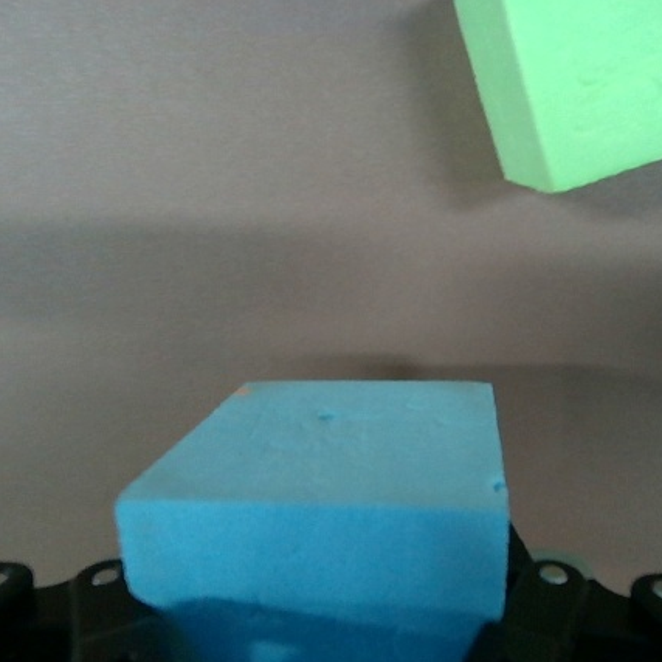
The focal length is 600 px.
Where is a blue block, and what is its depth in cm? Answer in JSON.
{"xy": [323, 527], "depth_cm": 9.2}
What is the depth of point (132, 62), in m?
0.18
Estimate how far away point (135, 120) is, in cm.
18.4
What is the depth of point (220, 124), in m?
0.18
